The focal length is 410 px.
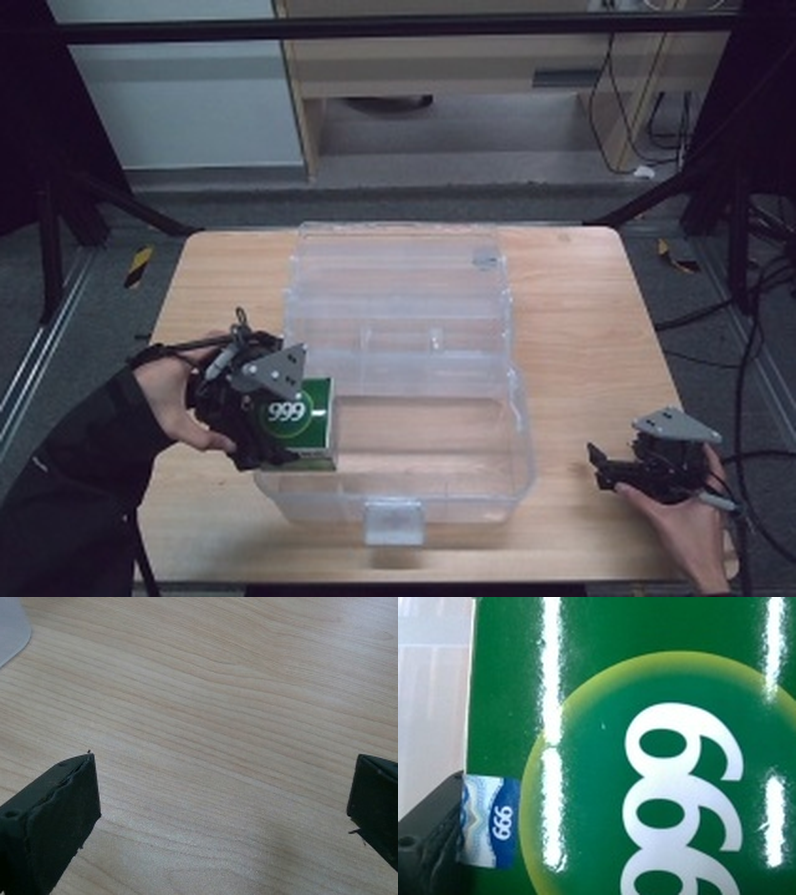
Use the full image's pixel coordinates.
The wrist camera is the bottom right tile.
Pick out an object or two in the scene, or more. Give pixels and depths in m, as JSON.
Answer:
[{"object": "green box", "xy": [679, 790], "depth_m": 0.071}]

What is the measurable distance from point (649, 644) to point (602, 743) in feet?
0.064

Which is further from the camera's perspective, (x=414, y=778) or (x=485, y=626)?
(x=414, y=778)

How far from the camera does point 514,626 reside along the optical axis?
0.075m

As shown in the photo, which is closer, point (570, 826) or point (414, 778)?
point (570, 826)

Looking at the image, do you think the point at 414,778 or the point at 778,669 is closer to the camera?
the point at 778,669

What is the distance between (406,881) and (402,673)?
0.899 ft

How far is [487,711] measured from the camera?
0.075m

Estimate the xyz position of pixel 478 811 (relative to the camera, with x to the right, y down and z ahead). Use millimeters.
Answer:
(-21, 12, 74)

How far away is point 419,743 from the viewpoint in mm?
295

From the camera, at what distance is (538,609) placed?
0.246ft

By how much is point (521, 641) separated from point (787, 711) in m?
0.049

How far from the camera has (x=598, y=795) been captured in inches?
2.83

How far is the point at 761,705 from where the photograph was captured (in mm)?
71

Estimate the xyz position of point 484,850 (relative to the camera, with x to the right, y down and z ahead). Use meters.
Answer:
(-0.020, 0.019, 0.074)

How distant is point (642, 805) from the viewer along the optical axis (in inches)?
2.81

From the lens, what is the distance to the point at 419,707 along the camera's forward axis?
0.299 meters

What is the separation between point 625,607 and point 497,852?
5.0 cm
